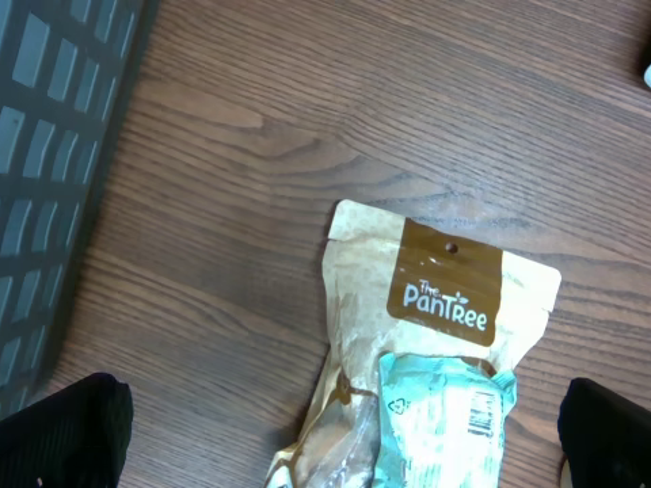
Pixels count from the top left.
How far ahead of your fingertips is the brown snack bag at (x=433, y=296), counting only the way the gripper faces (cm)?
14.8 centimetres
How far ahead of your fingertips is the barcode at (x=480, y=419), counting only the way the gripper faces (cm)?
10.0 centimetres
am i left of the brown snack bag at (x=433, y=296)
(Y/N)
Y
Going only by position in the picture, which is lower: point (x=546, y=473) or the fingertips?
point (x=546, y=473)
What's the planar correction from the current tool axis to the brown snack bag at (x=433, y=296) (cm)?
right 5.7 centimetres; down 6.8 centimetres
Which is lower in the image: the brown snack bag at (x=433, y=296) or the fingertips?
the fingertips
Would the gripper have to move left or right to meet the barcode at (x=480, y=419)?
right
